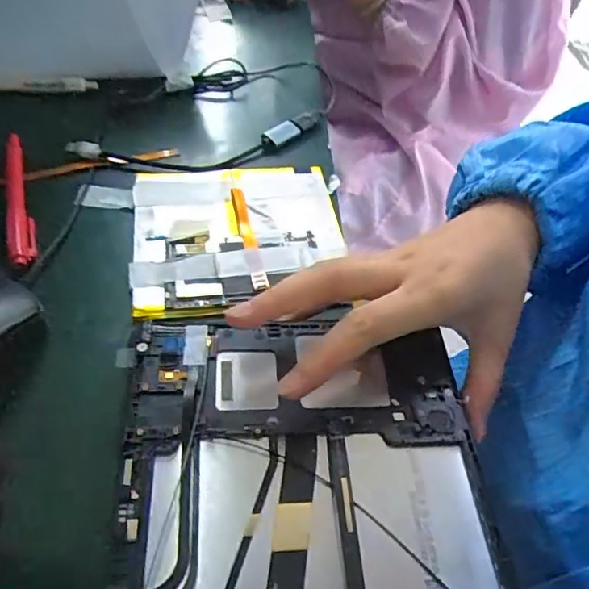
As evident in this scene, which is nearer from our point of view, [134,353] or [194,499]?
[194,499]

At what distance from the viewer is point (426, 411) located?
0.803 feet

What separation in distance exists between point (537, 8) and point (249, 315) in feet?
1.688

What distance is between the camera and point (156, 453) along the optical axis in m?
0.222

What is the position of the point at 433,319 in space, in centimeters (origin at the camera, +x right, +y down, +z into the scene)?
(6.1, 1.1, 23.6)

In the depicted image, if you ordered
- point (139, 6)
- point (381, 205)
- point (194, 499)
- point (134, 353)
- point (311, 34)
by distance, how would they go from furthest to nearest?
point (381, 205) > point (311, 34) > point (139, 6) > point (134, 353) > point (194, 499)

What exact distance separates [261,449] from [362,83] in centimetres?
57.7

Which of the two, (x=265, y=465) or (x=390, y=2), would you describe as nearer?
(x=265, y=465)

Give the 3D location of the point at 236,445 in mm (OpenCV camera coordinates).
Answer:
(-24, 64, 228)

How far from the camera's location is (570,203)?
0.899 ft

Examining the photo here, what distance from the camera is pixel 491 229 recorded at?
0.880ft

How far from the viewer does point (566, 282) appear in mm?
267

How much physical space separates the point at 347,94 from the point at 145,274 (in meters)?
0.487

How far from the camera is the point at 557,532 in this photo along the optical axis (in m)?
0.213

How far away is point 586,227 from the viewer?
0.272 meters

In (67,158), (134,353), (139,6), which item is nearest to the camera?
(134,353)

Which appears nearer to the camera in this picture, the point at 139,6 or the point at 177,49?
the point at 139,6

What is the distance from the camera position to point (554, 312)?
0.869 feet

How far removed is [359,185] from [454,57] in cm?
22.0

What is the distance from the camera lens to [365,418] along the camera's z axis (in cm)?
24.2

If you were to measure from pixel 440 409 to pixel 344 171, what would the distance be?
529 mm

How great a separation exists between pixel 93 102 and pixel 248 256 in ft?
0.676

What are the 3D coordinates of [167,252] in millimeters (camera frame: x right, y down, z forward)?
(-76, -25, 323)
